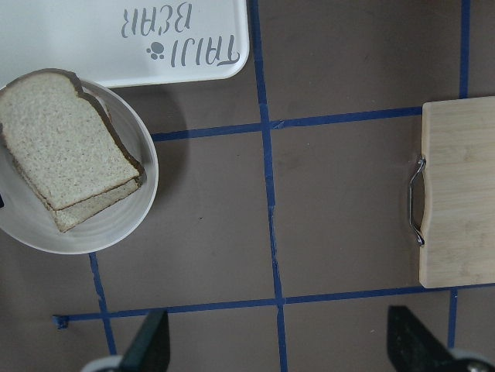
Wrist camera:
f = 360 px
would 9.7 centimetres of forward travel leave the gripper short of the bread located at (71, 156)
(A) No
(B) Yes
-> (B) Yes
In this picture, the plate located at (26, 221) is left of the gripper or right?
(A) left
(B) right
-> (A) left
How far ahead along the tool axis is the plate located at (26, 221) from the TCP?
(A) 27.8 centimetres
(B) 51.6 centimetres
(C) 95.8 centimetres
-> (A) 27.8 centimetres
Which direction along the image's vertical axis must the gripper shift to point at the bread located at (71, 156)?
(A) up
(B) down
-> (A) up
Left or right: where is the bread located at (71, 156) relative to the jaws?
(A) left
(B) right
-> (A) left
